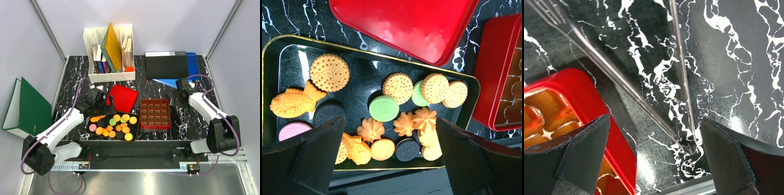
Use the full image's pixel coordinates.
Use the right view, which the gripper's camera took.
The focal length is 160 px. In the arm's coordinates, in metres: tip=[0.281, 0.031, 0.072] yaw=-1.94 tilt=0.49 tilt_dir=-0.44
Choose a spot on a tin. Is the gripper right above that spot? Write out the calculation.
Tin: pixel (564, 122)
Where the gripper would land: (652, 95)
Error right in the image ≈ -0.108 m
Error up in the image ≈ -0.023 m
Image right, in the arm's axes = (cos(yaw), sin(yaw)) = (cos(-1.94), sin(-1.94)) = (-0.361, -0.933)
Image up, in the arm's axes = (-sin(yaw), cos(yaw)) = (0.933, -0.361)
Move = error right · image right + error up · image up = -0.108 · (-0.361, -0.933) + (-0.023) · (0.933, -0.361) = (0.018, 0.109) m
New position = tip + move = (0.281, 0.031) + (0.018, 0.109) = (0.299, 0.140) m
Length of the move = √(0.018² + 0.109²) = 0.110 m
Lined up (within 0.02 m)? 0.110 ≥ 0.02, so no
